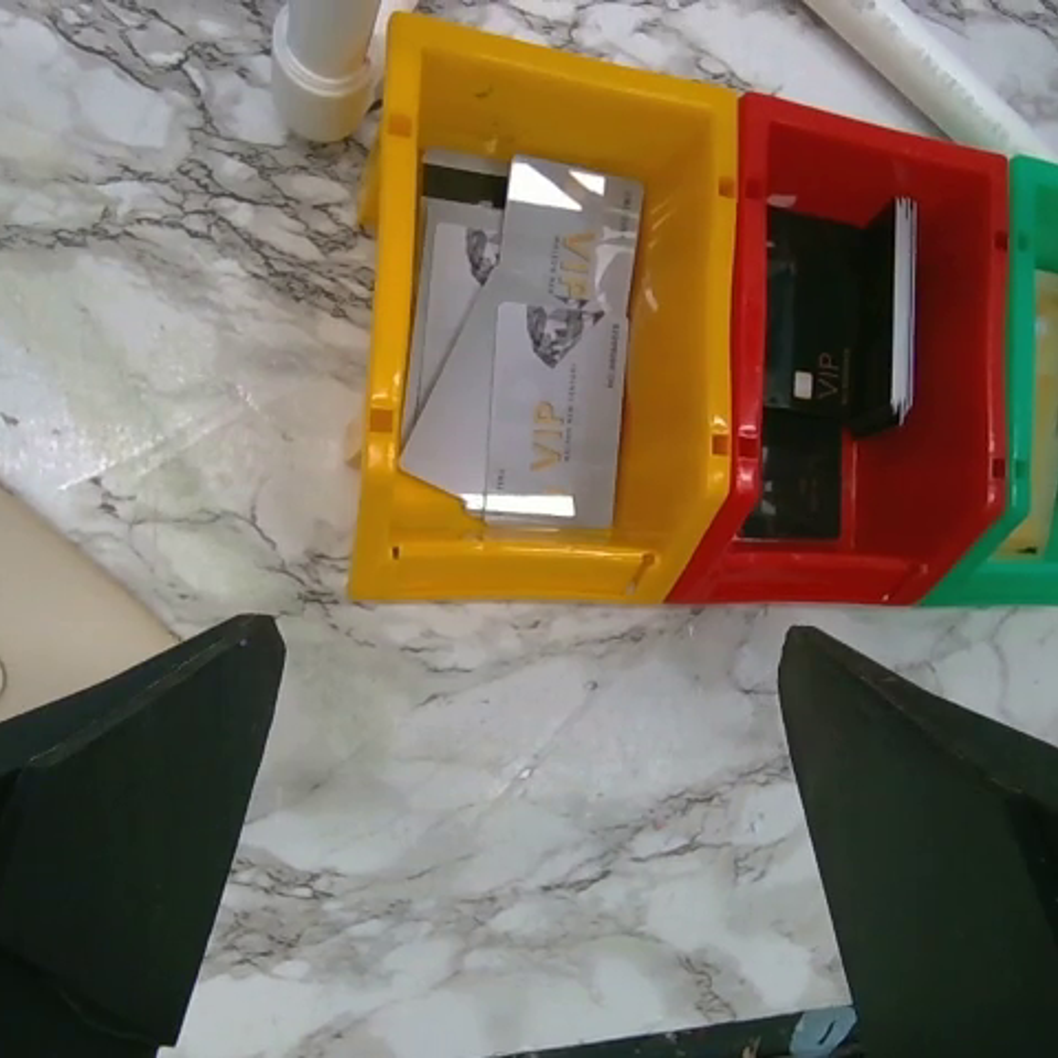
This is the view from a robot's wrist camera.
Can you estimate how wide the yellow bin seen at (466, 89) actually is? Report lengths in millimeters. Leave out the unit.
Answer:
118
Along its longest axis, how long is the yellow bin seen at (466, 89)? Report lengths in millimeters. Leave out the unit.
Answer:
182
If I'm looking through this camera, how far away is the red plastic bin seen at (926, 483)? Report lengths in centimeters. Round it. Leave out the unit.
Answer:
36
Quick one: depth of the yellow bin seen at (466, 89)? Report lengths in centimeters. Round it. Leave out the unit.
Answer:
28
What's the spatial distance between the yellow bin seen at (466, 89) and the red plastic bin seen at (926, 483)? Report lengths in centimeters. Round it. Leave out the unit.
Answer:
24
